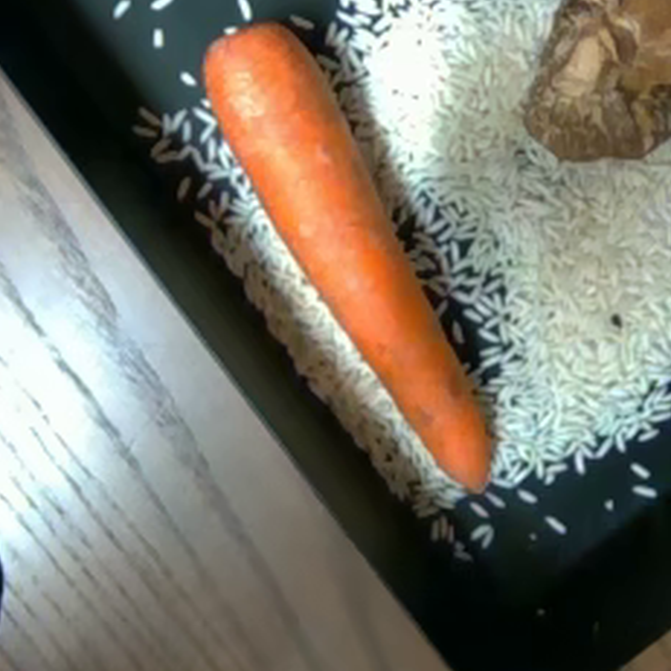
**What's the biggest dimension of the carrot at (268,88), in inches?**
It's 5.2 in long.

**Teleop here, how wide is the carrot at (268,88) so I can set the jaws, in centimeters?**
Something like 2.3 cm.

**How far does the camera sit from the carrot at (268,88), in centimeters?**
Approximately 22.6 cm.

